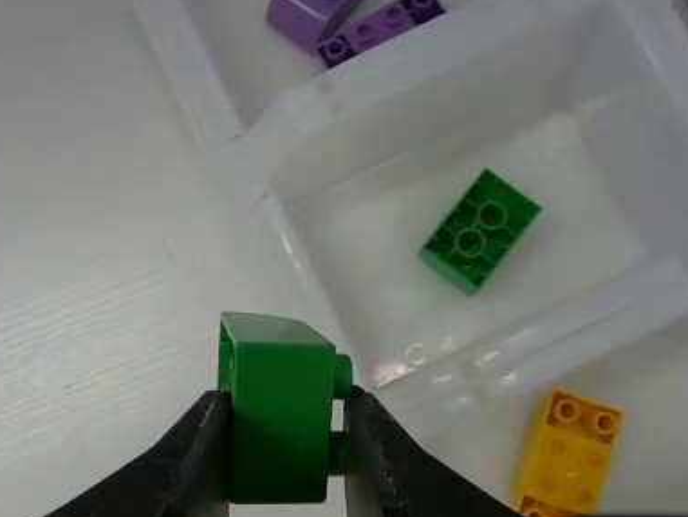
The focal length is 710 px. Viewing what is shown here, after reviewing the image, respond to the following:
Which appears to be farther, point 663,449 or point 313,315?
point 663,449

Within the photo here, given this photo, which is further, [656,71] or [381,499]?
[656,71]

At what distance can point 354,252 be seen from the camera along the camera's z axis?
1.127 feet

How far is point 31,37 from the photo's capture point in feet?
1.21

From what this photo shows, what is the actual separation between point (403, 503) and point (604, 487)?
0.879 feet

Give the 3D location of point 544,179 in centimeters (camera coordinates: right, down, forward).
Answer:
(9.5, -3.7, 35.1)

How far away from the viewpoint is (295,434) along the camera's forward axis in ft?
0.43

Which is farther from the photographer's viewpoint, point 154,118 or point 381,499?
point 154,118

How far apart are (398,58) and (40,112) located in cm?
19.4

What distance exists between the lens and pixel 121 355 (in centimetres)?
33.6

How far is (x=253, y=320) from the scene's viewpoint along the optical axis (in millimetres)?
158

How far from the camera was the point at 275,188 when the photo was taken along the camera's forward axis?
1.007 ft

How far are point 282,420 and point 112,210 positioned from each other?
9.81 inches

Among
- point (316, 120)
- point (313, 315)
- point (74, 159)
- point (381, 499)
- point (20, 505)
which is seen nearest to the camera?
point (381, 499)

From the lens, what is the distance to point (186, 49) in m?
0.32

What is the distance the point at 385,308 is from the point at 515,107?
4.53 inches

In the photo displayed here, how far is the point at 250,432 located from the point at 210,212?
23.2cm

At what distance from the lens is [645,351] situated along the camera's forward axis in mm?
331

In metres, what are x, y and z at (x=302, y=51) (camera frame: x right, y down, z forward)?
(-0.021, -0.103, 0.365)

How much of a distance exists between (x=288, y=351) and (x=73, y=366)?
0.24 meters

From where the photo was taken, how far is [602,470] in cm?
30.1

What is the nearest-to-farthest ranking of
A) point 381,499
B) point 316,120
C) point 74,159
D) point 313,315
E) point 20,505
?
point 381,499 → point 316,120 → point 313,315 → point 20,505 → point 74,159

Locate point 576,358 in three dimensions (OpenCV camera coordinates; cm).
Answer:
(8.2, 3.6, 25.6)
